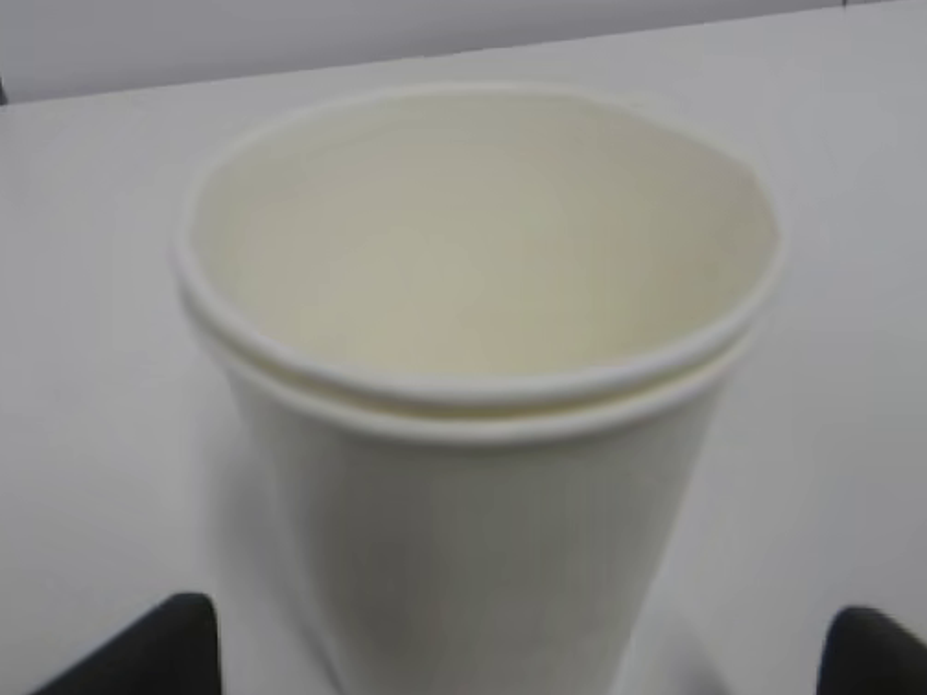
In the wrist-mounted camera's frame, is an up or a down shift needed to point at the cup @ (478, 301)?
That's a move up.

My fingers vs the cup @ (478, 301): how far apart, left to right?
About 0.8 centimetres to the left, I think.

